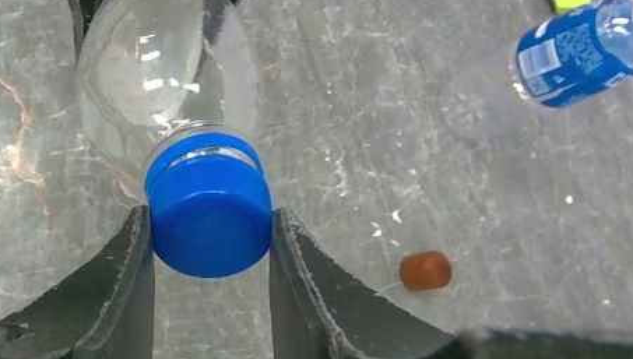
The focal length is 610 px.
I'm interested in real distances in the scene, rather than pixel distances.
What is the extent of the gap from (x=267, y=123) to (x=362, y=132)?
8.8cm

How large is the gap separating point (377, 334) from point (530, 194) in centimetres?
55.3

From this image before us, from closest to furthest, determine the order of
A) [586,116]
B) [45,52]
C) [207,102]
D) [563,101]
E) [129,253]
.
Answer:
[129,253] < [207,102] < [45,52] < [563,101] < [586,116]

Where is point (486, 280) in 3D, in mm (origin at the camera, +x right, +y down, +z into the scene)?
(141, 85, 546)

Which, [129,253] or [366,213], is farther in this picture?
[366,213]

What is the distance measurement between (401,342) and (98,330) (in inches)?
1.46

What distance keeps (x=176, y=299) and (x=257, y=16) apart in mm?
245

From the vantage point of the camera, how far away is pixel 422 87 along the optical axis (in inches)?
22.49

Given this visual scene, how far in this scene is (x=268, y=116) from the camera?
1.589 ft

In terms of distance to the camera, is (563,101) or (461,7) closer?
(563,101)

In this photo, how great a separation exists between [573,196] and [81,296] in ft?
1.988

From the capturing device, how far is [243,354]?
424 mm

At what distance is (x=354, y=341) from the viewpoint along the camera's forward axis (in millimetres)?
72

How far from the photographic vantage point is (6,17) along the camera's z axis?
0.400 meters

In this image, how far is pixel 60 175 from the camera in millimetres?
392

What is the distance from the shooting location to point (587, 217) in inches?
24.67

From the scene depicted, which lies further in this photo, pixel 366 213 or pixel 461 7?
pixel 461 7

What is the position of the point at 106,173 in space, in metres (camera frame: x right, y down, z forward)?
(-0.148, -0.004, 0.409)

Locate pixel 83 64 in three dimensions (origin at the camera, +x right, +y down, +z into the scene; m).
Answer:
(-0.072, -0.036, 0.177)

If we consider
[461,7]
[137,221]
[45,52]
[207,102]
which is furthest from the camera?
[461,7]

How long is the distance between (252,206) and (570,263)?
1.730 ft

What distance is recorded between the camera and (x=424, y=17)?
0.597 m

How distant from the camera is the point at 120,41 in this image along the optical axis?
6.66 inches
